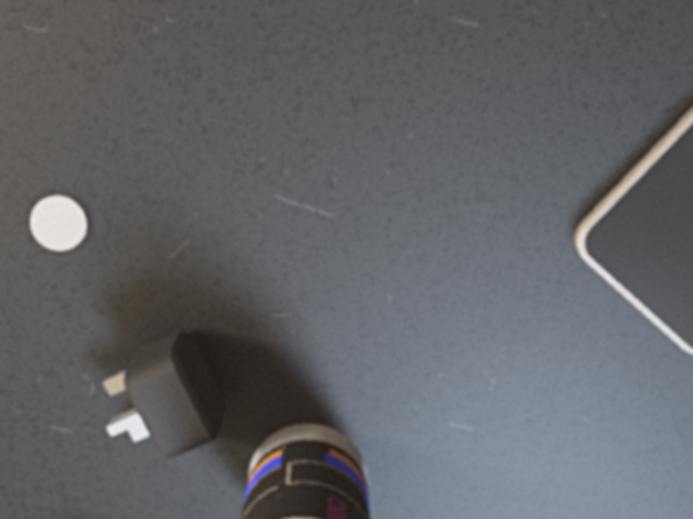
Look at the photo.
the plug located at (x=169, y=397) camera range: 393 millimeters.
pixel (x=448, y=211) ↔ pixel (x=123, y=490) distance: 183 millimeters.
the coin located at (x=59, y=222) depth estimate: 411 millimeters.
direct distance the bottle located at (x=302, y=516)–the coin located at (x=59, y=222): 153 millimeters.
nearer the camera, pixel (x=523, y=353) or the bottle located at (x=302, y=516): The bottle located at (x=302, y=516).
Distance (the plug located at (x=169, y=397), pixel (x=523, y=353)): 146 millimeters.
